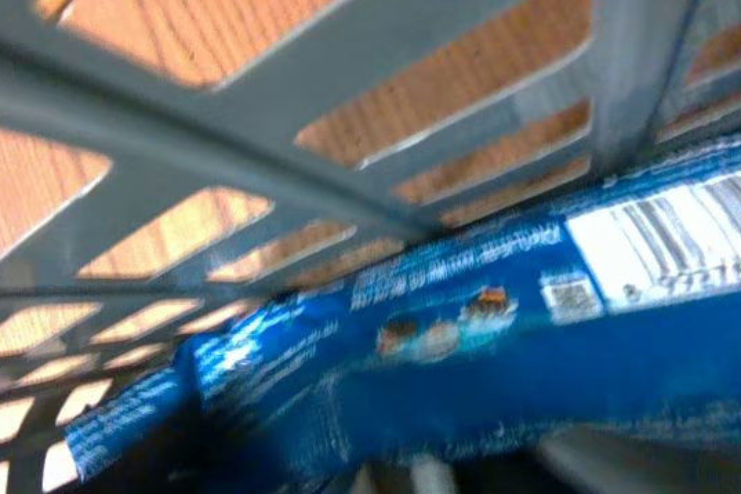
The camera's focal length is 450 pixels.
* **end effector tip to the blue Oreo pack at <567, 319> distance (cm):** 5.2
